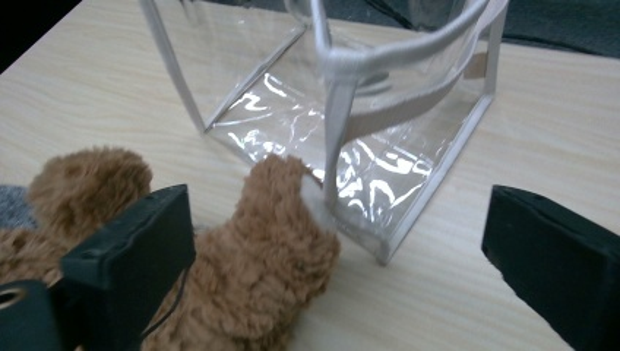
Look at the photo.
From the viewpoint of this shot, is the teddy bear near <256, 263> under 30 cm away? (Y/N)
Y.

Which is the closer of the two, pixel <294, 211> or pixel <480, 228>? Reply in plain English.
It looks like pixel <294, 211> is nearer.

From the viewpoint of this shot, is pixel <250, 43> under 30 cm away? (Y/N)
N.

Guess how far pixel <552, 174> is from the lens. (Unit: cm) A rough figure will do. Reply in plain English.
It's 27 cm away.

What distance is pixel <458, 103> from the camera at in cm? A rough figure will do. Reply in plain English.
Roughly 32 cm from the viewpoint.

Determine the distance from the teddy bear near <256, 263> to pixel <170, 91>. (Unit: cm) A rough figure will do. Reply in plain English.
I get 32 cm.

